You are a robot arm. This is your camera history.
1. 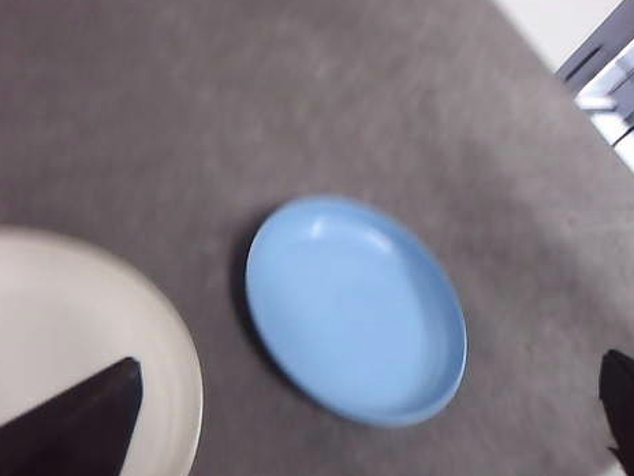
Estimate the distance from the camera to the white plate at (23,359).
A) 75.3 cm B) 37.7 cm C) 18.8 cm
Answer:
B
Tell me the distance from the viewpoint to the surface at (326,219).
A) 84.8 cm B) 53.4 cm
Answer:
B
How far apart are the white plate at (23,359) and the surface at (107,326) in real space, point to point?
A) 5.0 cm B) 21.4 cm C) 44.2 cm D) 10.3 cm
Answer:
A
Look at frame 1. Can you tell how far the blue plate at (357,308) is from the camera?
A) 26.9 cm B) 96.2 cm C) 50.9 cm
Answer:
C
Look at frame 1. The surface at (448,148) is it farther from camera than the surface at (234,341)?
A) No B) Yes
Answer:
B
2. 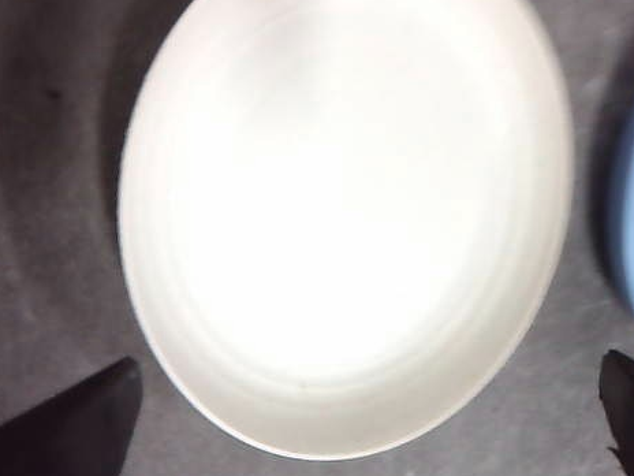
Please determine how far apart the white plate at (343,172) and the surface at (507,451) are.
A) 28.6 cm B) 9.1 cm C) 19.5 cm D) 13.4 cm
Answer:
C
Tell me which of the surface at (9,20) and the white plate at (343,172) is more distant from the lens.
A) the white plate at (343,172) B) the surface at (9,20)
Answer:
A
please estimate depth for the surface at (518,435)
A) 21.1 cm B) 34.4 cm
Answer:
B
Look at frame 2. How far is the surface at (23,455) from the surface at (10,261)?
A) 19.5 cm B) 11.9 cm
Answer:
B
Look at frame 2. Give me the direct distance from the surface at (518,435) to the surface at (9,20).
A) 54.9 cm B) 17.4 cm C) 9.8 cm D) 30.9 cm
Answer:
D
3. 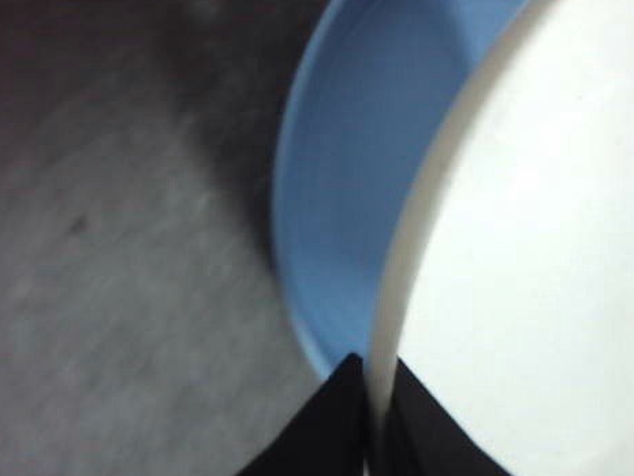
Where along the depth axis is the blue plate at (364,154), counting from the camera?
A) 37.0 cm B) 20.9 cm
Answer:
B
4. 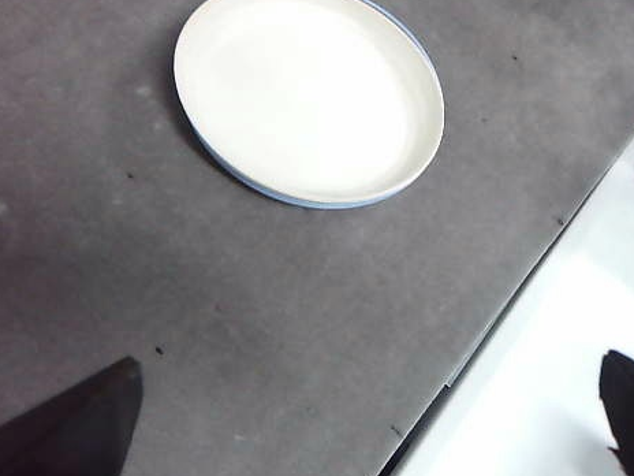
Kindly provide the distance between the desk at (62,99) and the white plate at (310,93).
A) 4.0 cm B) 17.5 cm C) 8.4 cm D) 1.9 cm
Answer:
B
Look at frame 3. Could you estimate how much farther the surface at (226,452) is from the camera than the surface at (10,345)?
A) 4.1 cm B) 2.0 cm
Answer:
A
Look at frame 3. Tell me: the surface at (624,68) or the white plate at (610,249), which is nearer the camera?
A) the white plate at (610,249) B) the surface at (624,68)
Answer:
B
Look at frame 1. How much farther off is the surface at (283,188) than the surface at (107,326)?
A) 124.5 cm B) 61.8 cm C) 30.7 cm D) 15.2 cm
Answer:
D
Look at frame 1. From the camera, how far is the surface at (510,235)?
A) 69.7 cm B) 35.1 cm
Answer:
A
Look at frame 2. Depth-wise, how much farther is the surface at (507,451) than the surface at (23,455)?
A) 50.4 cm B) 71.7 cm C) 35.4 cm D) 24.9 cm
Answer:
D
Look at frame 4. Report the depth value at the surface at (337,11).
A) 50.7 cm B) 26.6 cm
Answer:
A
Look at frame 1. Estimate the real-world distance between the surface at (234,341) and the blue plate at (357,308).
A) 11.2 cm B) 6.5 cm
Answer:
A
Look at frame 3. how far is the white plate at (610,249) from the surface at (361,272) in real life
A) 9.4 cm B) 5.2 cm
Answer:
A
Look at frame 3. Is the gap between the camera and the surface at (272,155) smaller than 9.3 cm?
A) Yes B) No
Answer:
B
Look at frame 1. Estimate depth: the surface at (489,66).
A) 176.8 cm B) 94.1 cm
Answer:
B
